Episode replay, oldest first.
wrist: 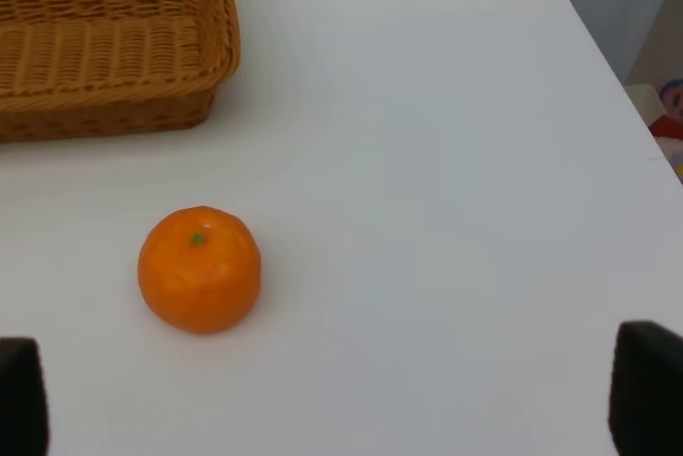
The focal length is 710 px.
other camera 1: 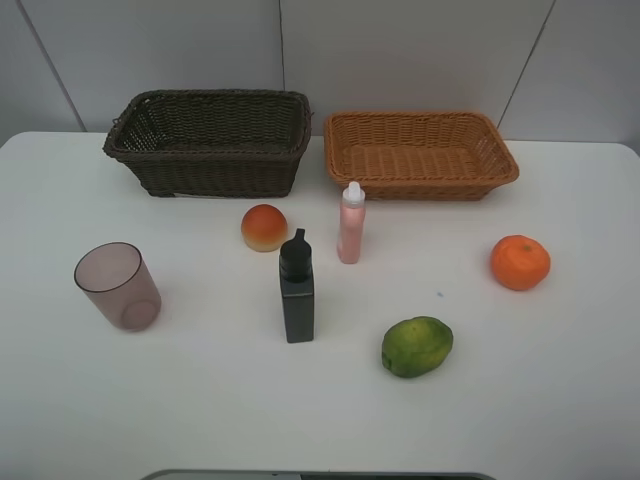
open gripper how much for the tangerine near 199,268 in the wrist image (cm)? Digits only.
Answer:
7.0
